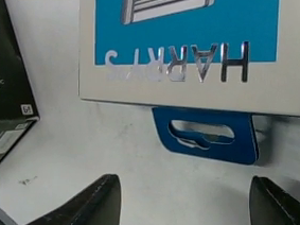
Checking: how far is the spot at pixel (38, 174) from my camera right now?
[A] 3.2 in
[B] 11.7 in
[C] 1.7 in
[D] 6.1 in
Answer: [B] 11.7 in
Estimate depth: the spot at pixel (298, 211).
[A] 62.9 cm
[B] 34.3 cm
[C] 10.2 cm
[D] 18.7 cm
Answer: [C] 10.2 cm
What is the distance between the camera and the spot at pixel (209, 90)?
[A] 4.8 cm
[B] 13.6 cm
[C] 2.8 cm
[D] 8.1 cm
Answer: [B] 13.6 cm
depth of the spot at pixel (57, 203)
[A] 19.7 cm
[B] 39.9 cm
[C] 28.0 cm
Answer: [C] 28.0 cm
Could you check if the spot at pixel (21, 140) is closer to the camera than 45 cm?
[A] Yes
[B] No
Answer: [A] Yes
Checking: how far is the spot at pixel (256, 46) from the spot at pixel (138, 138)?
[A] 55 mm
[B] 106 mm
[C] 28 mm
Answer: [B] 106 mm
